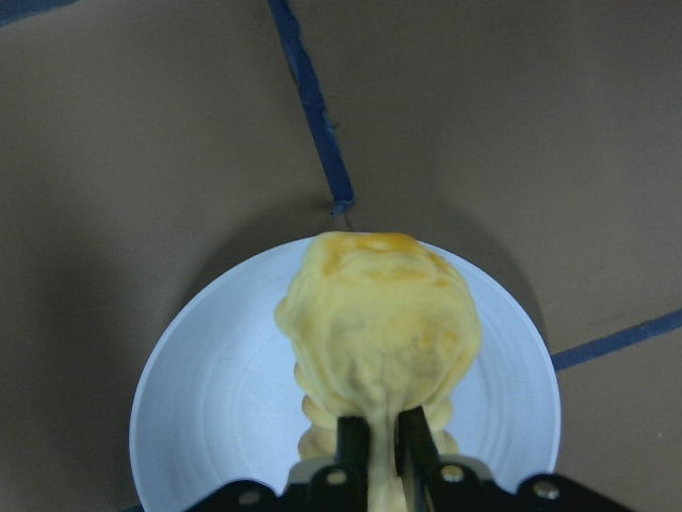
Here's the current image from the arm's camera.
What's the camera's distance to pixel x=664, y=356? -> It's 26.8 centimetres away.
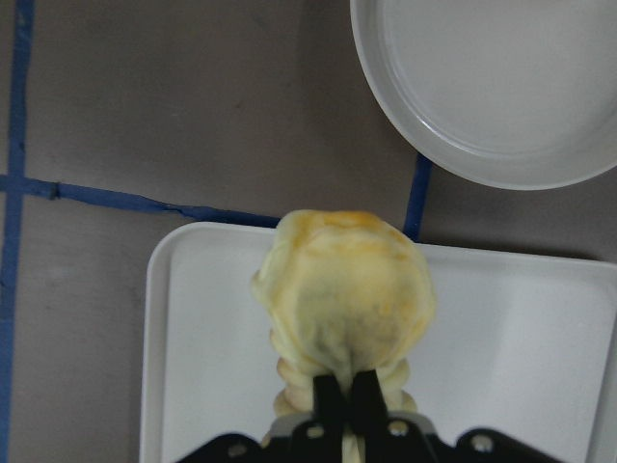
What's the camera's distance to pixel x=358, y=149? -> It's 26.7 centimetres away.
